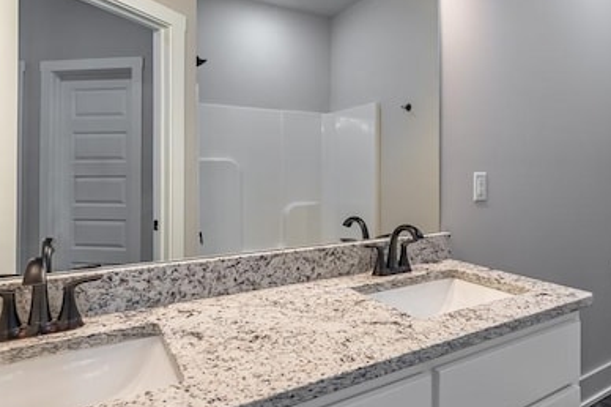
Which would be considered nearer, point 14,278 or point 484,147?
point 14,278

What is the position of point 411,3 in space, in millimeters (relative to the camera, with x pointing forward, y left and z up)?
(1505, -408, 760)

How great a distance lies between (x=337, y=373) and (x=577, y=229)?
5.84 feet

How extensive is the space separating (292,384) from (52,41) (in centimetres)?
92

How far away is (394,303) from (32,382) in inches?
35.3

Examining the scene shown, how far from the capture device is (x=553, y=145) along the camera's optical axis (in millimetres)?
1829

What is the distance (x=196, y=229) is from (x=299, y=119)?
0.48m

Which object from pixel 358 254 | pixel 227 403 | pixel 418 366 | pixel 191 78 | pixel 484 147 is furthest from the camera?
pixel 484 147

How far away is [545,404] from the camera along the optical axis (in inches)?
39.2

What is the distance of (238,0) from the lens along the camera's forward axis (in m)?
1.22

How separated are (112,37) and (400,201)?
105 centimetres

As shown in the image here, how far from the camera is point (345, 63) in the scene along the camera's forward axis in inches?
55.5

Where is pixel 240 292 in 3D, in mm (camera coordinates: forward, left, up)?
(1194, 176, -245)

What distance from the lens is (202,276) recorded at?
1145 millimetres

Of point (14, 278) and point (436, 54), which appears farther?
point (436, 54)

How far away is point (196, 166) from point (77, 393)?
0.59 m

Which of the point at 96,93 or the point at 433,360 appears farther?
the point at 96,93

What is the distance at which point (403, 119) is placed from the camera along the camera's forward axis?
153cm

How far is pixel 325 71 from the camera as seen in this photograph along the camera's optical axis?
1.37 m

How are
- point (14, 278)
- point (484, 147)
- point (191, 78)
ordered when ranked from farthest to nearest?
point (484, 147), point (191, 78), point (14, 278)

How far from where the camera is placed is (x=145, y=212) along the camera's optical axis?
1.13m

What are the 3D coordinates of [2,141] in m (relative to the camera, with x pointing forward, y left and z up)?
(0.96, 0.66, 0.14)

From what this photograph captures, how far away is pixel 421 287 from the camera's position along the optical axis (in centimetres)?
135
